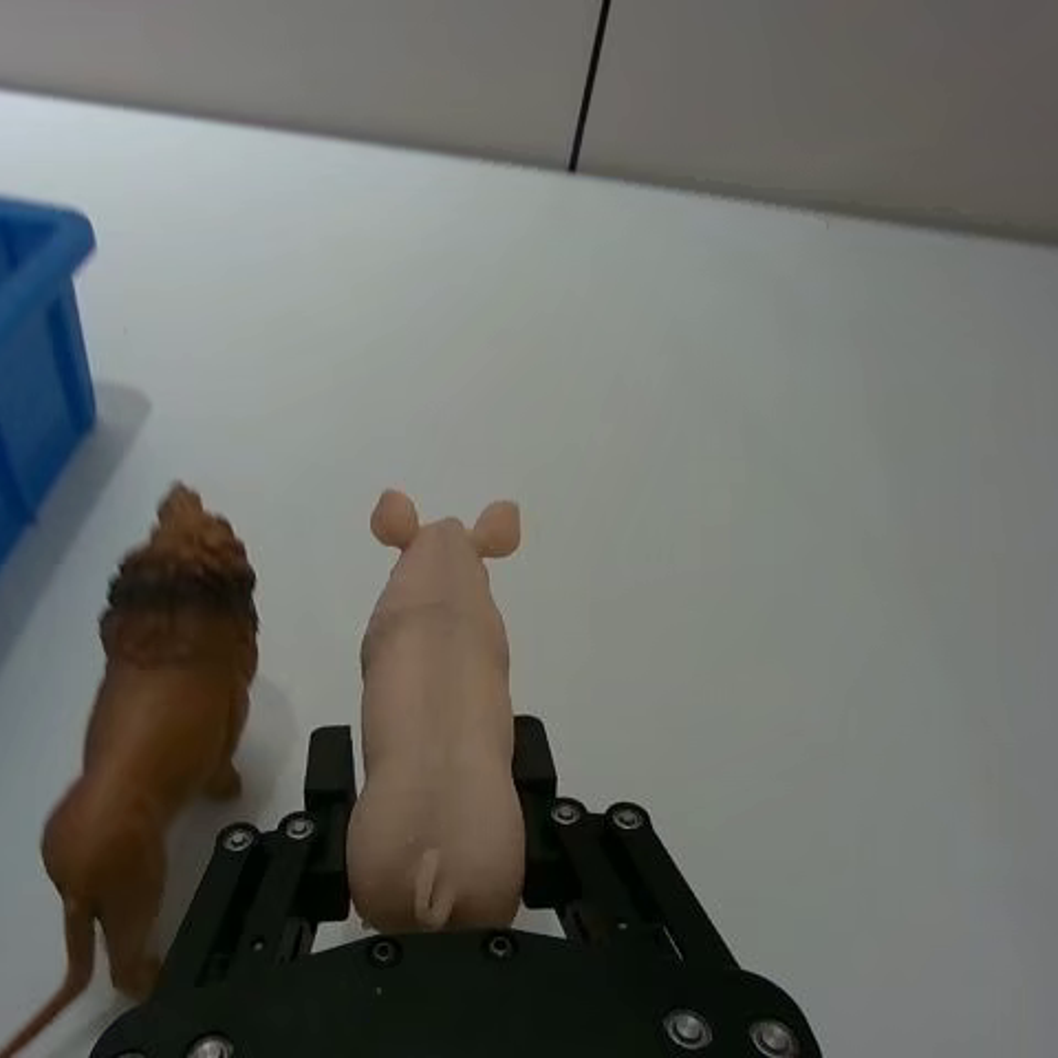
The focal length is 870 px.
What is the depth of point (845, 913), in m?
0.20
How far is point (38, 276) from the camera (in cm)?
24.3
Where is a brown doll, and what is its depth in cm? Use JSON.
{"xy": [177, 618], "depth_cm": 17.6}
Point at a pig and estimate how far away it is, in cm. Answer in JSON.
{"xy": [437, 816], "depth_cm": 13.8}
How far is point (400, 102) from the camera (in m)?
0.48
